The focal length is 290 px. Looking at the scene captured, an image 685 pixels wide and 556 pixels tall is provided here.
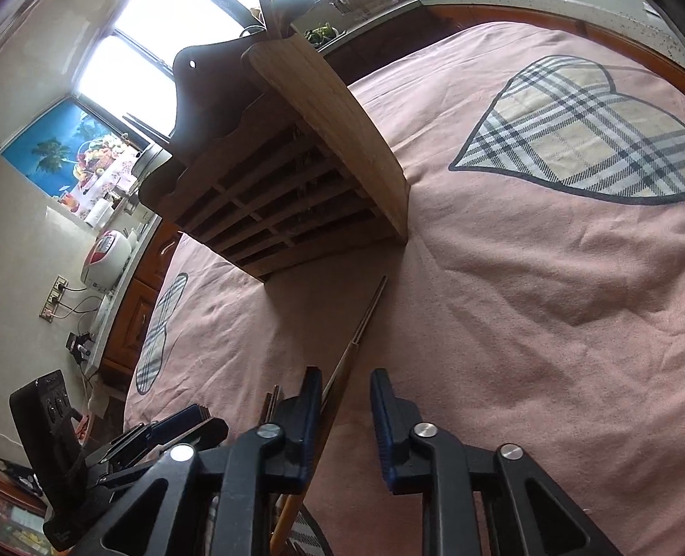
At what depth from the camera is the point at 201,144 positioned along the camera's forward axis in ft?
0.456

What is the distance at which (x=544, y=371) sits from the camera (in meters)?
0.087

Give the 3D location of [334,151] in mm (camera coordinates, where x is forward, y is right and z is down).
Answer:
(127, -4, -60)

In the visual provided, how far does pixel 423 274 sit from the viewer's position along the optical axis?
0.151 m

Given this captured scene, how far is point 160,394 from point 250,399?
19.2 centimetres

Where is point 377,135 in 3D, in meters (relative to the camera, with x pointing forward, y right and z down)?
(0.172, 0.023, -0.093)

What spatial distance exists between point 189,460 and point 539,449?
113 mm

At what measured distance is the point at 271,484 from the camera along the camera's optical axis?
0.195ft

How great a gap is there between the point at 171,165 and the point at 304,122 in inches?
5.47

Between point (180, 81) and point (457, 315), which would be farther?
point (180, 81)

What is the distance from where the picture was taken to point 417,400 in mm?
115

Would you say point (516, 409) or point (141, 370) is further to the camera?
point (141, 370)

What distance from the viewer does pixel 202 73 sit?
0.471 ft

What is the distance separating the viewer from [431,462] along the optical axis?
61 mm

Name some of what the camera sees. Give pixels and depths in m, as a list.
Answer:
- wooden chopstick [337,397]: 0.133 m

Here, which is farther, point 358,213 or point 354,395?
point 358,213

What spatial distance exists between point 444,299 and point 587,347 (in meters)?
0.073

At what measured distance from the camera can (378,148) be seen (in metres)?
0.168
